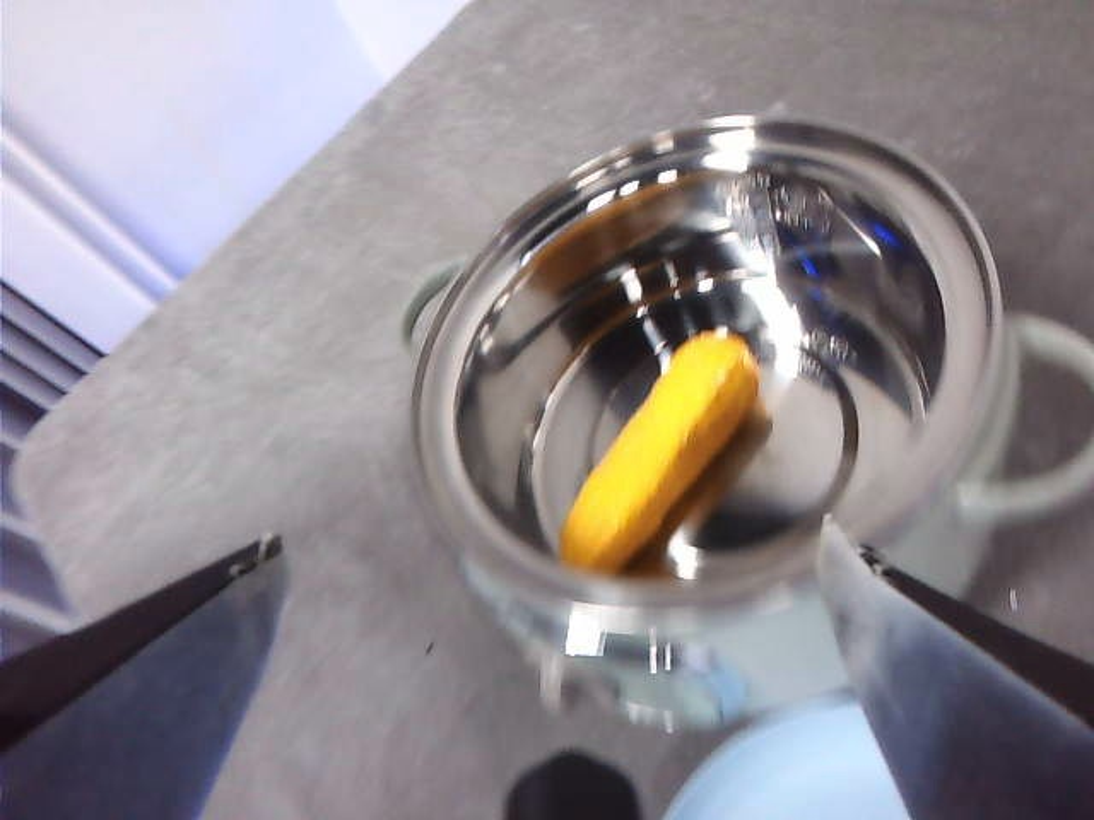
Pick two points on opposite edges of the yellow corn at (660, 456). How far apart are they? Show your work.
Real size: about 4.2 cm
Opposite edges: (624, 427), (696, 485)
Size in pixels = sqrt((696 - 624)^2 + (485 - 427)^2) = 92 px
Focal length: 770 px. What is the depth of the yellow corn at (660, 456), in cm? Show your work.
Depth = focal length * real size / size in pixels = 770 * 4.2 / 92 = 35.2 cm
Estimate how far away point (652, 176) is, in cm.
36.8
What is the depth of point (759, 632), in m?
0.255
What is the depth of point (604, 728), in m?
0.370
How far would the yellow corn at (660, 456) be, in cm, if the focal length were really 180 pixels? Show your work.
Depth = focal length * real size / size in pixels = 180 * 4.2 / 92 = 8.2 cm
